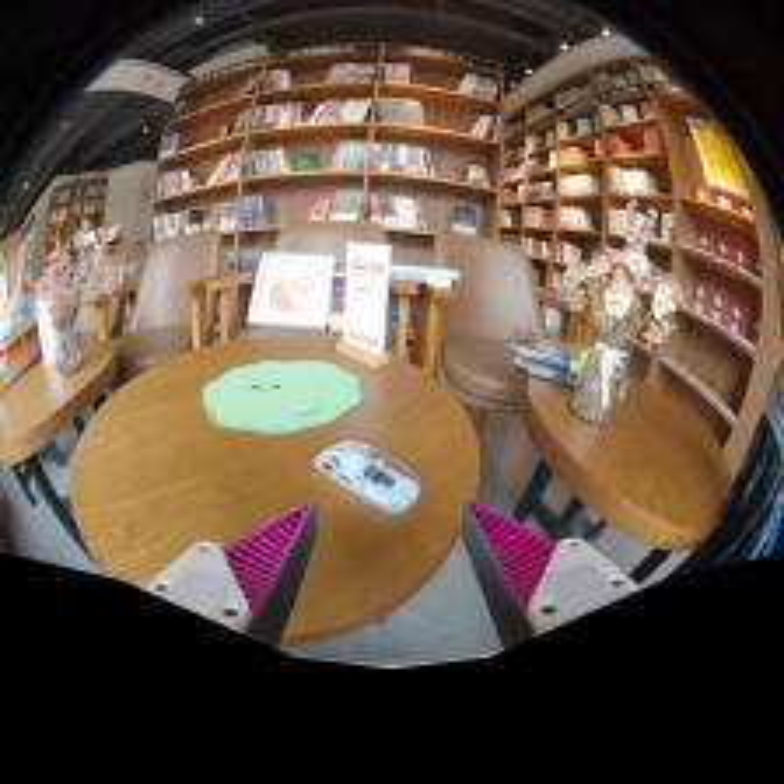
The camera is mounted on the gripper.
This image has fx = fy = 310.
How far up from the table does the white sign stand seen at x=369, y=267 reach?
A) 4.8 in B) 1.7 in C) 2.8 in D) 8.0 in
D)
